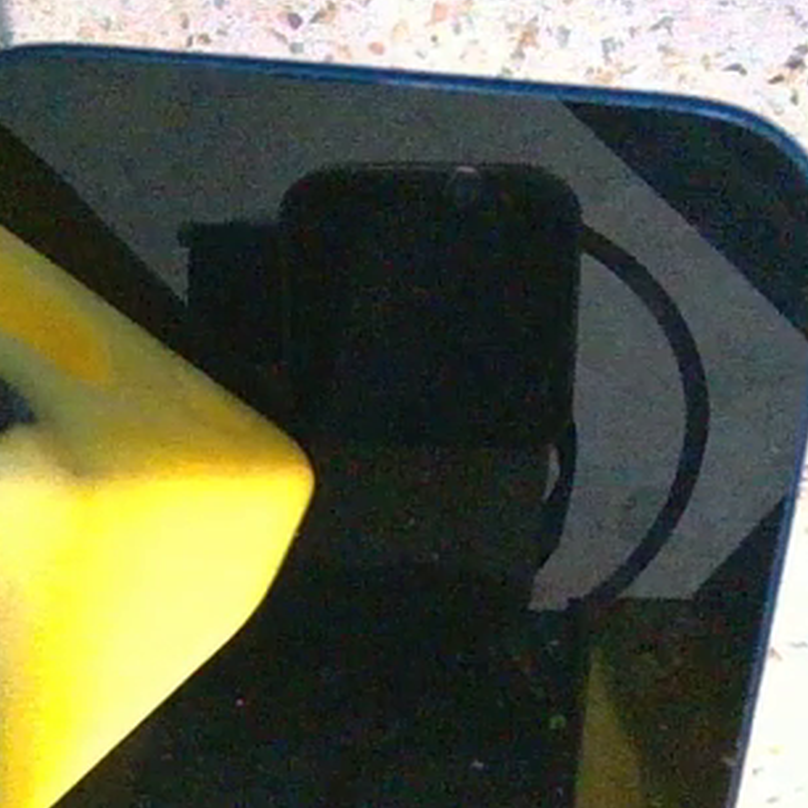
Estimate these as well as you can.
How far should the jaws open to grab the dark phone located at x=431, y=275, in inches? Use a full sentence.
=> In reality, the dark phone located at x=431, y=275 is 0.8 inches wide.
Guess how far the dark phone located at x=431, y=275 is from the lens. Give it in inches. Use a full sentence.
=> The z-distance from the camera to the dark phone located at x=431, y=275 is 3.0 inches.
